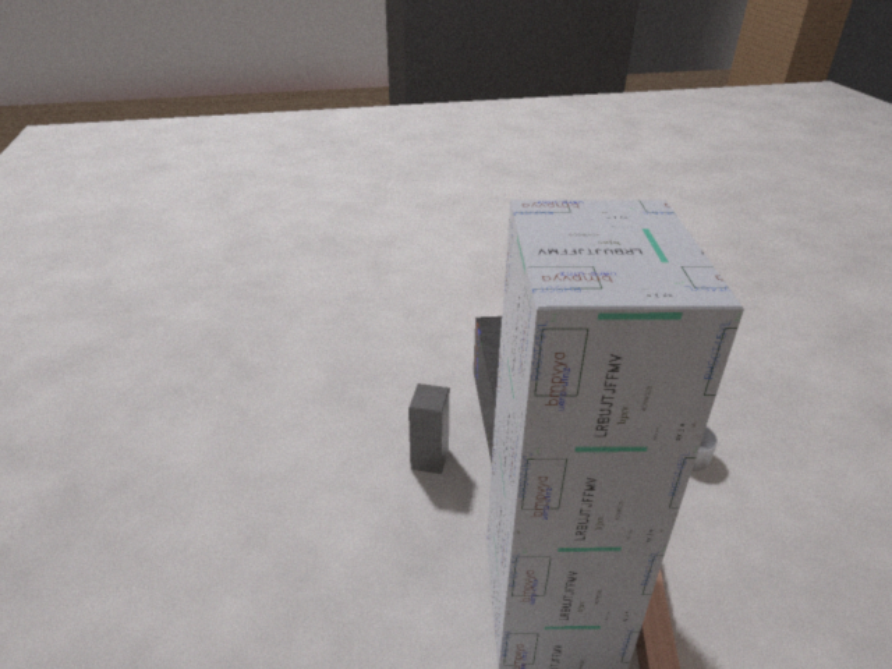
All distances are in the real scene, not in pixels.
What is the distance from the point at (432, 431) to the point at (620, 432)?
0.201 m.
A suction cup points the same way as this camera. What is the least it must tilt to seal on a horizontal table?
55 degrees.
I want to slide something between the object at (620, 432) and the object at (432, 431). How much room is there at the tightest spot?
0.059 m.
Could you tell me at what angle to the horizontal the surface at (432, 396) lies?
0 degrees.
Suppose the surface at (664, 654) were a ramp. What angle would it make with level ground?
0 degrees.
